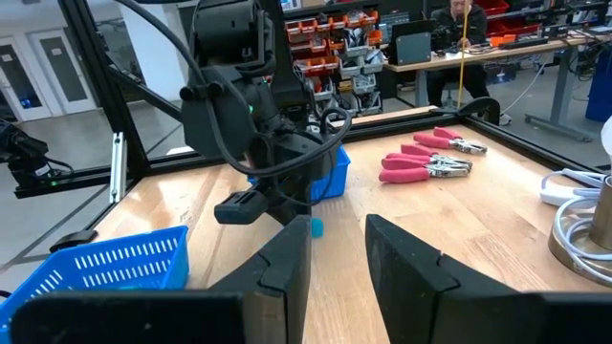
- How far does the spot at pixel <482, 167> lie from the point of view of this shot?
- 19.2 inches
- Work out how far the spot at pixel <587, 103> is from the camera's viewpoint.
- 105.6 inches
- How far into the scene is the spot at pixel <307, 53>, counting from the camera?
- 81.9 inches
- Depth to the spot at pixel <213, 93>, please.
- 9.7 inches
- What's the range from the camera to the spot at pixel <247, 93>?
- 10.8 inches
